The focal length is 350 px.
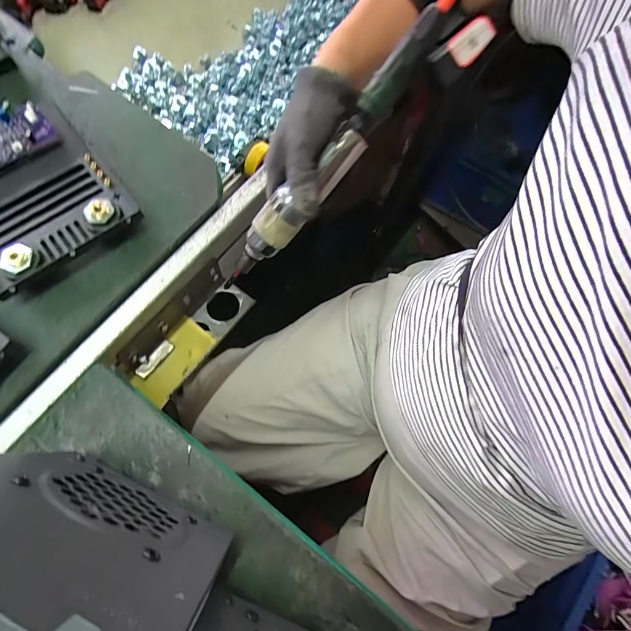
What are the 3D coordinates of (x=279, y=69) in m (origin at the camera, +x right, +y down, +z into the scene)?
(-0.056, -0.374, 0.546)

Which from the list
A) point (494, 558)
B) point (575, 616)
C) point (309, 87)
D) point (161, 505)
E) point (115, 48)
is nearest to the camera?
point (161, 505)

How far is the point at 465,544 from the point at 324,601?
21.7 cm

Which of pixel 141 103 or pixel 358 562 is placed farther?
pixel 141 103

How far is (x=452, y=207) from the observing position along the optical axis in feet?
3.819

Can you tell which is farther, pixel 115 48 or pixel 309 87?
pixel 115 48

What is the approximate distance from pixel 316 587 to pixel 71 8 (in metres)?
0.925

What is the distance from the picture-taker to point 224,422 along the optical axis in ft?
1.525

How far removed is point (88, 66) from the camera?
0.624m

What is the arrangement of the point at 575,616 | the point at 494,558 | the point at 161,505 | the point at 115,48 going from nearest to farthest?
1. the point at 161,505
2. the point at 494,558
3. the point at 575,616
4. the point at 115,48

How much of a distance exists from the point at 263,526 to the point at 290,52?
65.5 cm

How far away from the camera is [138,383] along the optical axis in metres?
0.377

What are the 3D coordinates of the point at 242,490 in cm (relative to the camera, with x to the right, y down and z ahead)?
(-6.4, 15.2, 29.3)

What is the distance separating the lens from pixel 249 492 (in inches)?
11.59

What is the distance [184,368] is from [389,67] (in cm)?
34.3

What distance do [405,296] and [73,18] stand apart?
740 mm

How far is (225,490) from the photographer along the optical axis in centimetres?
29.0

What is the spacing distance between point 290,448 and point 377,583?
195 mm

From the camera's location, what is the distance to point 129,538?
6.99 inches

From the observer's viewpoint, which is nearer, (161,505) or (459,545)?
(161,505)

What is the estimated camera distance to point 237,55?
57.3cm

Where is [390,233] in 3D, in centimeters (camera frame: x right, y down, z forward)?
(25.4, -28.1, 123.9)

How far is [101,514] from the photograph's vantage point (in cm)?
18.5
